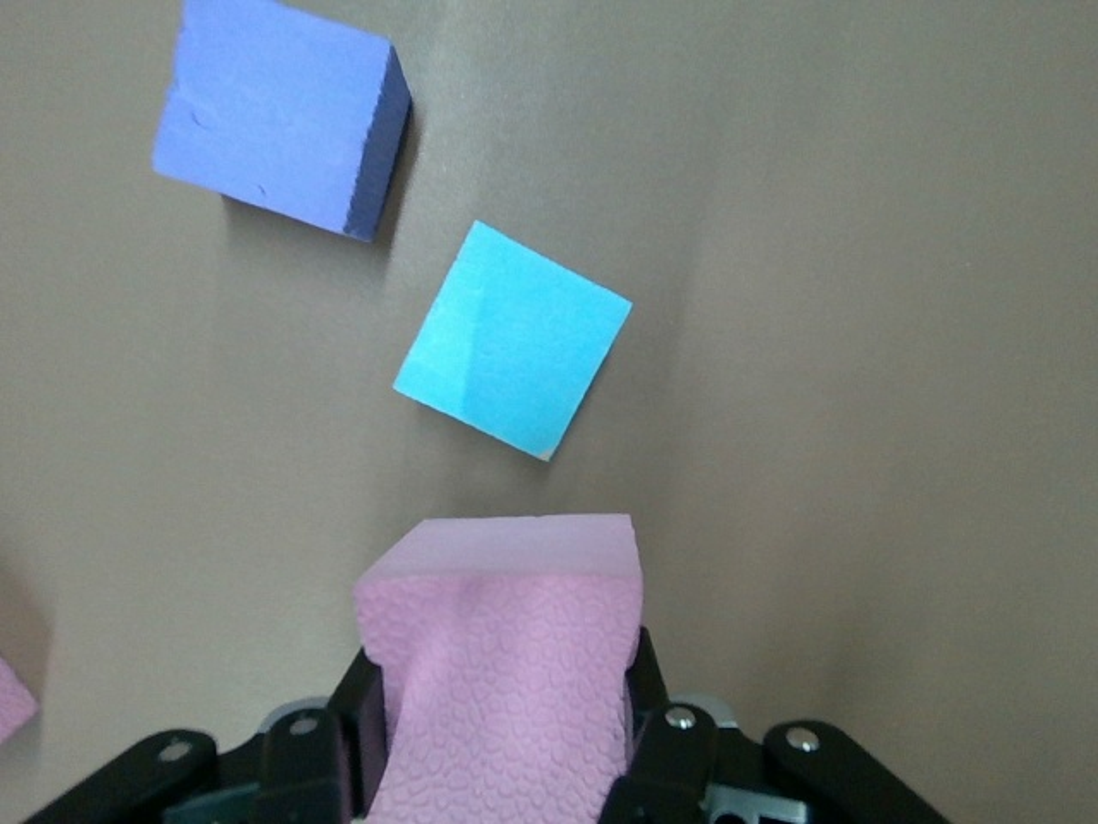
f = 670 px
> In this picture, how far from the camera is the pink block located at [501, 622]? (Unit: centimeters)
13.6 cm
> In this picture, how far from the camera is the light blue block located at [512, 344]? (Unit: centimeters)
21.9 cm
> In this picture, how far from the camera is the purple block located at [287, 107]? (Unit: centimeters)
19.8 cm
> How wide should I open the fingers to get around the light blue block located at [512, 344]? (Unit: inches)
2.3 in
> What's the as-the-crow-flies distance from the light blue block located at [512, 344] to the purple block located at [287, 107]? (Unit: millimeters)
98 mm
